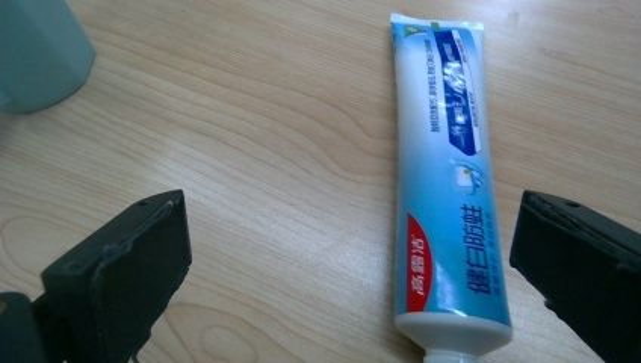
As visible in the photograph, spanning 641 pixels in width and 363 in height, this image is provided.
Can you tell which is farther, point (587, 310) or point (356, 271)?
point (356, 271)

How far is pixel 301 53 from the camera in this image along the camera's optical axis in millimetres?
212

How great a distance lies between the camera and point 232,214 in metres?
0.16

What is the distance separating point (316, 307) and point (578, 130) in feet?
0.55

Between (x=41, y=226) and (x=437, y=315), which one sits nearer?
(x=437, y=315)

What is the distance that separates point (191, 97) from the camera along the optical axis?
198mm

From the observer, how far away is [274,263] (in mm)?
149

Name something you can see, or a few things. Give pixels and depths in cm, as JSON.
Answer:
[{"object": "mug", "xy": [38, 52], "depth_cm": 17.5}, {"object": "tube", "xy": [445, 182], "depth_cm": 12.9}]

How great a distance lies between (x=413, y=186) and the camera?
0.443 feet

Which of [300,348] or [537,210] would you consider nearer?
[537,210]

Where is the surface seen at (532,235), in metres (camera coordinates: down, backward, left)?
(0.012, -0.075, -0.049)

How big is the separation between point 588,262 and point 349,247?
98 millimetres

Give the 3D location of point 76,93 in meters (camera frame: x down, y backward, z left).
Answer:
(-0.055, -0.204, 0.153)

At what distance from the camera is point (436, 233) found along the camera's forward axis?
0.12m

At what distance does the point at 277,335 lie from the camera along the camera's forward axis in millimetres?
135

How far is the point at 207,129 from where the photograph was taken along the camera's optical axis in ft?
0.61

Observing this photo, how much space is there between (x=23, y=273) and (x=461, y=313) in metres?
0.19

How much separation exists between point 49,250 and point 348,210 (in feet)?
0.47
